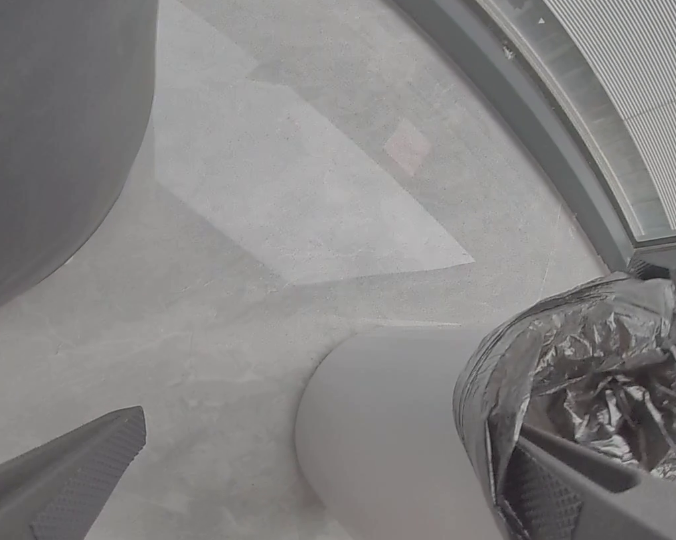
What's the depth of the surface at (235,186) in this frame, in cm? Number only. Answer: 28.0
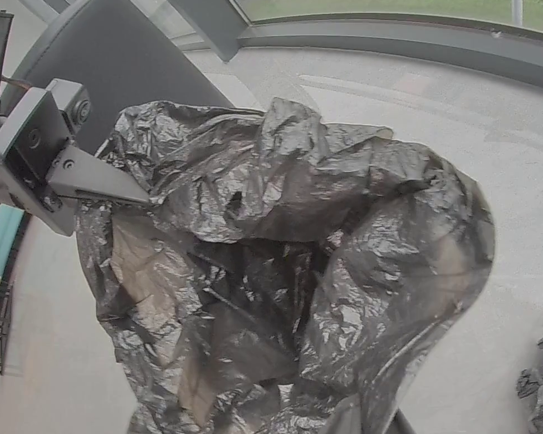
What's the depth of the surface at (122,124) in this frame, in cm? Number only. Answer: 18.8
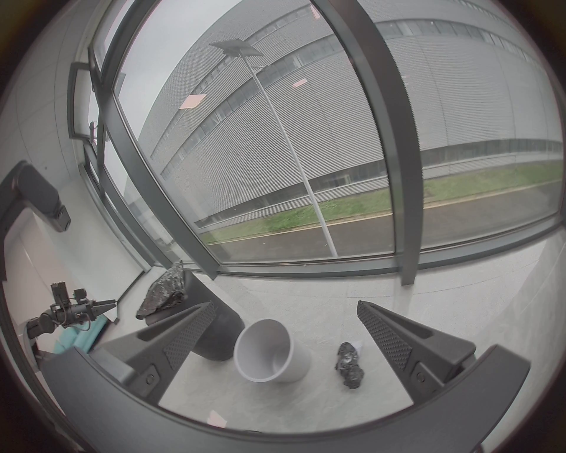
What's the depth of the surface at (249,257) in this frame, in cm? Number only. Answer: 116.0
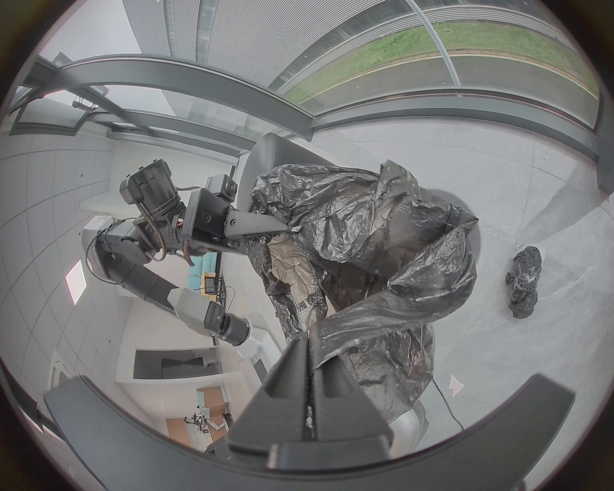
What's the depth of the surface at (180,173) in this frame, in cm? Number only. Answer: 266.7
